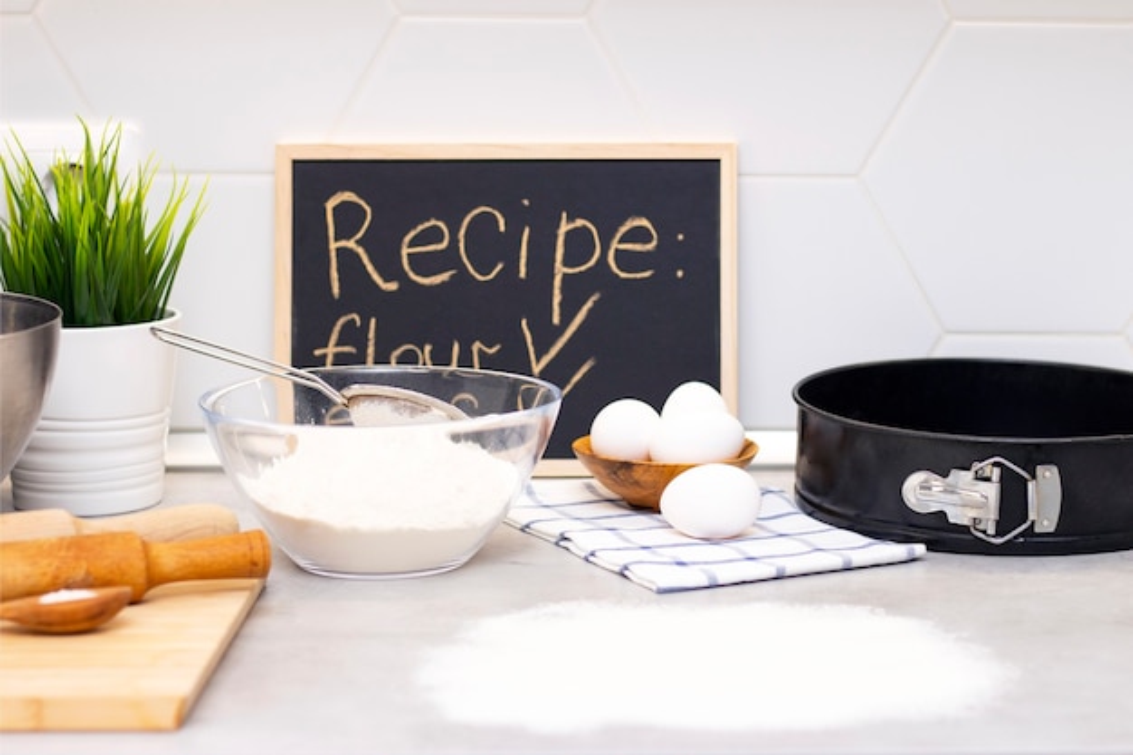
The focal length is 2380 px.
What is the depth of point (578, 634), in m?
1.286
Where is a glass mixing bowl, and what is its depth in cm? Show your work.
Position in the image: (382, 468)
Endpoints: (227, 471), (542, 453)
Span in the image = √((542 − 227)² + (471 − 453)²) = 316 px
True span ≈ 18.0 cm
Distance from the camera = focal length × true span / span in the image = 2380 × 18.0 / 316 = 135.6 cm
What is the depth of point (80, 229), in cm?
145.8
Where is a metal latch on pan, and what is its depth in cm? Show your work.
Position in the image: (985, 496)
Endpoints: (902, 493), (1061, 500)
Span in the image = √((1061 − 902)² + (500 − 493)²) = 159 px
True span ≈ 9.3 cm
Distance from the camera = focal length × true span / span in the image = 2380 × 9.3 / 159 = 139.2 cm
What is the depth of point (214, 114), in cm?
162.1
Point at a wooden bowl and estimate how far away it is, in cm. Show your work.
Position in the image: (641, 473)
Endpoints: (590, 473), (750, 462)
Span in the image = √((750 − 590)² + (473 − 462)²) = 160 px
True span ≈ 10.0 cm
Distance from the camera = focal length × true span / span in the image = 2380 × 10.0 / 160 = 148.8 cm
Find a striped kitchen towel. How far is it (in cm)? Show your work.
Position in the image: (685, 554)
Endpoints: (507, 522), (920, 554)
Span in the image = √((920 − 507)² + (554 − 522)²) = 414 px
True span ≈ 24.8 cm
Distance from the camera = focal length × true span / span in the image = 2380 × 24.8 / 414 = 142.6 cm
